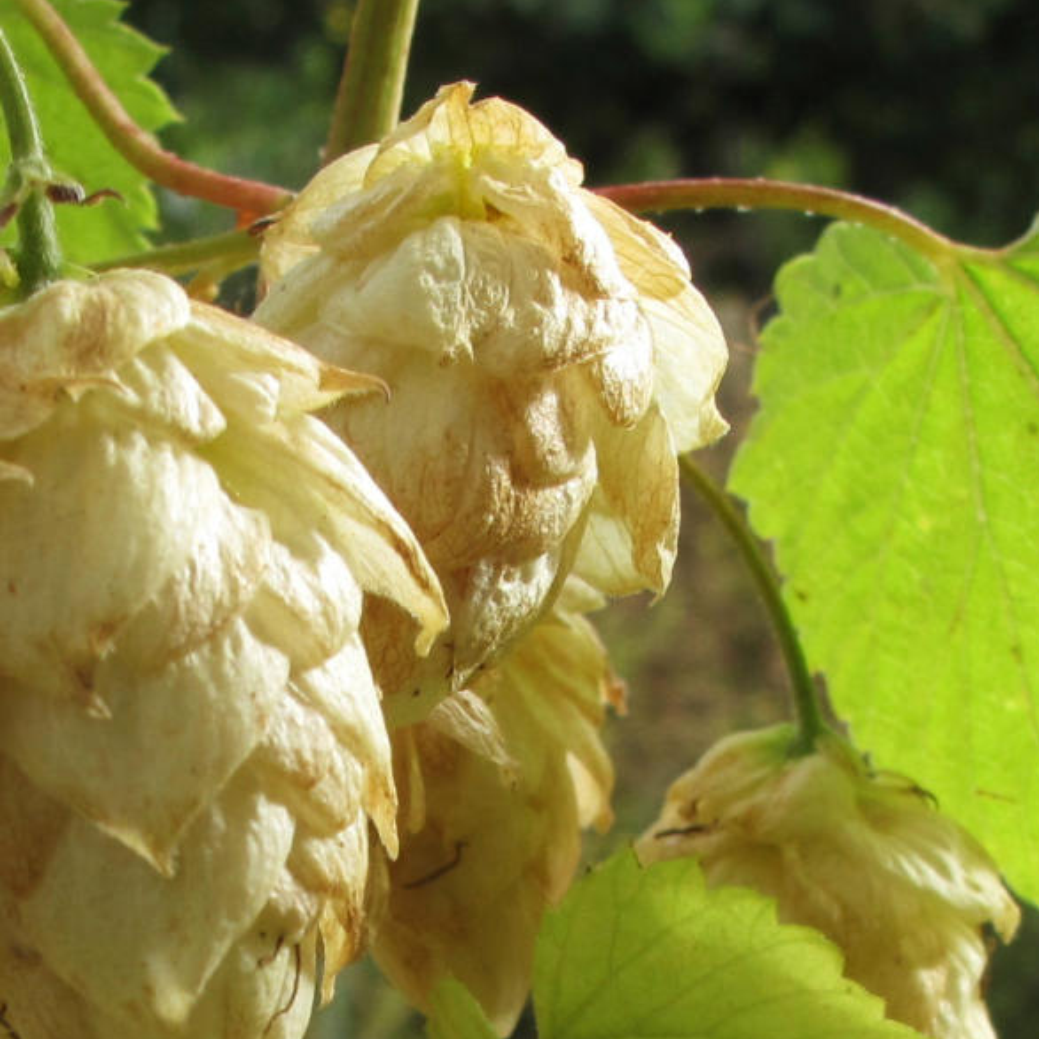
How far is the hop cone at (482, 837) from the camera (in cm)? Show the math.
Edges: (560, 598), (508, 1033)
Actual size ≈ 2.7 cm
Size in pixels = √((560 - 508)² + (1033 - 598)²) = 438 px
Focal length ≈ 5950 px
Depth = focal length × actual size / size in pixels = 5950 × 2.7 / 438 = 36.7 cm
